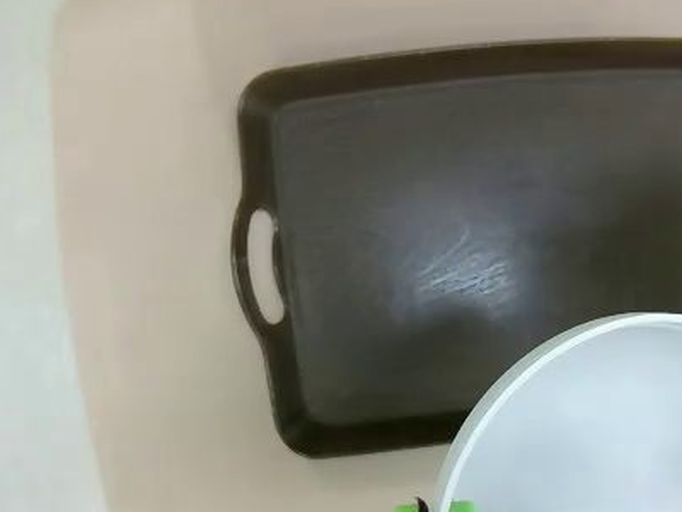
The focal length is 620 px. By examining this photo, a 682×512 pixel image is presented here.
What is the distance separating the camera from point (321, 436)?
0.440 metres

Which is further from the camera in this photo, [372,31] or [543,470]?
[372,31]

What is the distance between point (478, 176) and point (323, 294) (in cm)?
14.6

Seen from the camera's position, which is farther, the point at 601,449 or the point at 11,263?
the point at 11,263

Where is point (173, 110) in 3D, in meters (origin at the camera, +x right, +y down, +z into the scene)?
(-0.129, -0.113, 0.457)

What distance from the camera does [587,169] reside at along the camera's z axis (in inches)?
17.99

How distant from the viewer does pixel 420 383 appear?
447 mm

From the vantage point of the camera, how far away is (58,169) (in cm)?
45.2

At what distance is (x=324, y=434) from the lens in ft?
1.444

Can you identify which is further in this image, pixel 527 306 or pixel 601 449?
pixel 527 306

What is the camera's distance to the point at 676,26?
18.31 inches

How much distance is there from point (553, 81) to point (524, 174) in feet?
0.278

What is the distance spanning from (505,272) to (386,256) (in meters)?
0.091

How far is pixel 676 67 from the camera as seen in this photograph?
0.454 meters

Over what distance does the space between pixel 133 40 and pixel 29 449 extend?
1.133 ft

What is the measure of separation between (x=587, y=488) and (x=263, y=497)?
345 mm

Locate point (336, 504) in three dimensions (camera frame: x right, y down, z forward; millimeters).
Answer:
(-5, 191, 452)

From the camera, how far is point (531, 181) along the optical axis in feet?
1.497

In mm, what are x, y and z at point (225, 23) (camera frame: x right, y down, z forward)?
(-92, -184, 461)

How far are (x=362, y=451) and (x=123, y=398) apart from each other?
187mm

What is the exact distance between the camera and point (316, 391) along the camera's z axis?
444 millimetres
